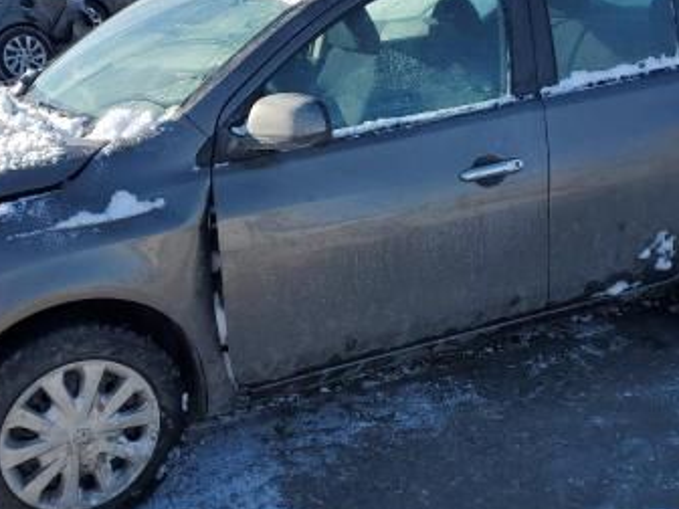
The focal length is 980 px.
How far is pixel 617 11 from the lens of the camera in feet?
12.3

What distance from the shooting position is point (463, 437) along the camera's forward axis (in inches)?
138

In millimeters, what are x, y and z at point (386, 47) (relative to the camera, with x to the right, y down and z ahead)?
(160, -701, 3290)

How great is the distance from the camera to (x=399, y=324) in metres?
3.35

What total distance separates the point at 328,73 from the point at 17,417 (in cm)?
143

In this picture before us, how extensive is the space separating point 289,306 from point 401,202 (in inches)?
19.6

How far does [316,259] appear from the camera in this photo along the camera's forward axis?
310cm

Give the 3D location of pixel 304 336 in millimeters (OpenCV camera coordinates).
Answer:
(-115, 266, 3177)

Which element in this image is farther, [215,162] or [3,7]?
[3,7]

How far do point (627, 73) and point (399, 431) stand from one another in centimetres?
160

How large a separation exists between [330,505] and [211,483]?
0.42 m

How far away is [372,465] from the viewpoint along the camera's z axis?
3.35 metres

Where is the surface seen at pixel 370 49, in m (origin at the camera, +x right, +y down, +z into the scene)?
(0.10, -0.69, 3.26)

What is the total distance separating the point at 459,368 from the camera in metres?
4.03

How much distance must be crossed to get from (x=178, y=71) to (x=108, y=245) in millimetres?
743

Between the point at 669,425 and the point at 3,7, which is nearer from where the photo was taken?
the point at 669,425

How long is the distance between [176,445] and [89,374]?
1.36ft

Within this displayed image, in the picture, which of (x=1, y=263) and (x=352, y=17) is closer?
(x=1, y=263)

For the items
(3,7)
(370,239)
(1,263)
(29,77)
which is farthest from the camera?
(3,7)

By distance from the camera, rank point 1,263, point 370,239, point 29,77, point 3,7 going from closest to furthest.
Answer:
point 1,263
point 370,239
point 29,77
point 3,7

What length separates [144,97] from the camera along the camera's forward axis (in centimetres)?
322

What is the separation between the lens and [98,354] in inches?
112

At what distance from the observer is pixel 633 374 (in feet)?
13.0
